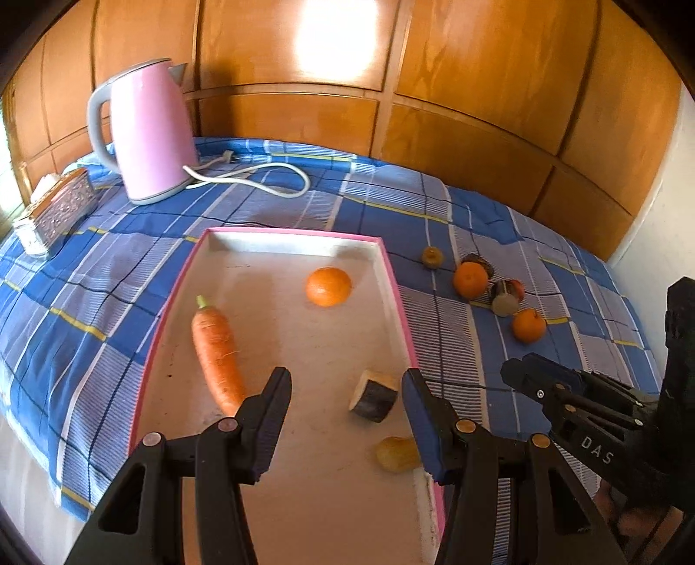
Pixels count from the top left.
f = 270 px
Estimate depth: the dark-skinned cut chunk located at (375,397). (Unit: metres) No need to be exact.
0.16
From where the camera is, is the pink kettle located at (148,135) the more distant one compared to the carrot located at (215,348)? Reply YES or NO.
YES.
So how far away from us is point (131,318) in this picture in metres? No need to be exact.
0.19
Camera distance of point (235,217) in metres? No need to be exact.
0.31
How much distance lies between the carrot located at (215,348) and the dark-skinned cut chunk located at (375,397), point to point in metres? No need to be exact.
0.11
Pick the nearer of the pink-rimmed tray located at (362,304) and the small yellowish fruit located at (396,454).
small yellowish fruit
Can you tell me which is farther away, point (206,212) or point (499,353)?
point (206,212)
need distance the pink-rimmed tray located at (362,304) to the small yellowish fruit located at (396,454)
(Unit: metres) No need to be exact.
0.14
